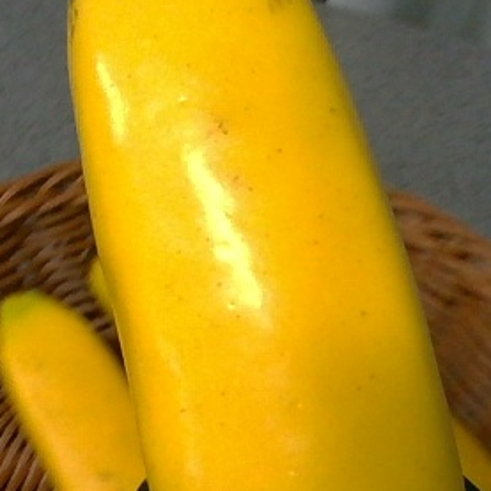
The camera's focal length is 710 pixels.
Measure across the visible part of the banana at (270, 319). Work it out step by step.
True size ~ 3.3 cm
Edge pixels: (123, 343), (417, 297)
Apparent size = sqrt((417 - 123)**2 + (343 - 297)**2) = 298 px
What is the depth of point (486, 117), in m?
0.341
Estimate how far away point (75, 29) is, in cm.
8.7
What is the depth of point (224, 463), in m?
0.070
